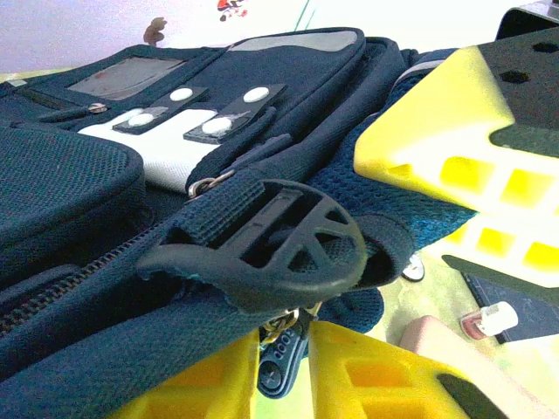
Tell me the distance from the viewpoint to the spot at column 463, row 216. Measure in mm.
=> The camera is 80mm from the spot at column 463, row 216.
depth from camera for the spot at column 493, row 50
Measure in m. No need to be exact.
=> Roughly 0.09m from the viewpoint.
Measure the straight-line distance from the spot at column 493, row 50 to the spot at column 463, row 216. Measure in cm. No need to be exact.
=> Around 4cm, point to point.
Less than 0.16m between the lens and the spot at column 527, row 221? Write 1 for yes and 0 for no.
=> 1
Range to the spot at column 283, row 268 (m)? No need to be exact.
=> About 0.06m.
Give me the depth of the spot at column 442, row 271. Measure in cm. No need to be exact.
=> I'd say 43cm.
